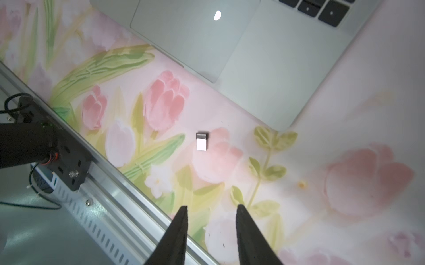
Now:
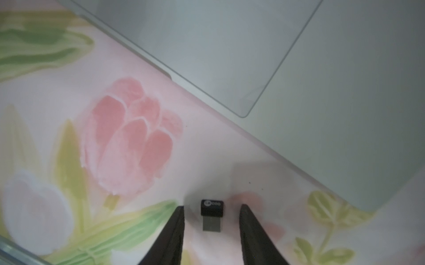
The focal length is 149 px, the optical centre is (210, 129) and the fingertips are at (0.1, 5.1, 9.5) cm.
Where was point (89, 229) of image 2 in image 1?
[142, 151]
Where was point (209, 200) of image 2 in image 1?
[201, 133]
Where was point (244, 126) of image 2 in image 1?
[216, 88]
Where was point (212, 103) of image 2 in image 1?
[201, 77]
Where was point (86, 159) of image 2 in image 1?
[145, 111]
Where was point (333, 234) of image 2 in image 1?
[271, 155]
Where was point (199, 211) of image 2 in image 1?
[195, 139]
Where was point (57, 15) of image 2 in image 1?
[142, 46]
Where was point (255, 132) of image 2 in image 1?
[220, 90]
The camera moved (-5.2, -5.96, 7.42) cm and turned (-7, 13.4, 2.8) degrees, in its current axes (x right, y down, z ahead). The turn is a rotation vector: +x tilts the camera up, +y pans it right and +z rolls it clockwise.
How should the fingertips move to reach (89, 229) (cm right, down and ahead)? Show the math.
In image 1: (142, 151)
Lens distortion: small
With the camera's turn undone = (142, 151) rotated by (7, -13.4, -2.8) degrees = (96, 139)
Disparity in y = 139 - 229 = -90 px
Pixels from centre = 139 - 129 = 10 px
Depth = (focal length * move down - pixels from centre * move ahead) / disparity = (149 * (-5.96) - 10 * 7.42) / (-90) = (-888.04 - 74.2) / (-90) = -962.24 / (-90) = 10.7 cm
Right of the camera ~ -8.7 cm
Down from the camera ~ 6.7 cm
Offset = (right, down, depth) - fingertips = (-8.7, 6.7, 10.7) - (0.1, 5.1, 9.5) = (-8.8, 1.6, 1.2) cm
Between the fingers? no
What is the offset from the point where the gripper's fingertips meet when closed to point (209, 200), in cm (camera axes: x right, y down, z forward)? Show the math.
In image 1: (201, 133)
Lens distortion: small
With the camera's turn undone = (201, 133) rotated by (7, -13.4, -2.8) degrees = (164, 116)
Disparity in y = 116 - 200 = -84 px
Pixels from centre = 116 - 129 = -13 px
Depth = (focal length * move down - pixels from centre * move ahead) / disparity = (149 * (-5.96) - (-13) * 7.42) / (-84) = (-888.04 - (-96.46)) / (-84) = -791.58 / (-84) = 9.4 cm
Right of the camera ~ 0.0 cm
Down from the camera ~ 4.2 cm
Offset = (right, down, depth) - fingertips = (0.0, 4.2, 9.4) - (0.1, 5.1, 9.5) = (-0.1, -0.9, -0.1) cm
Between the fingers? yes
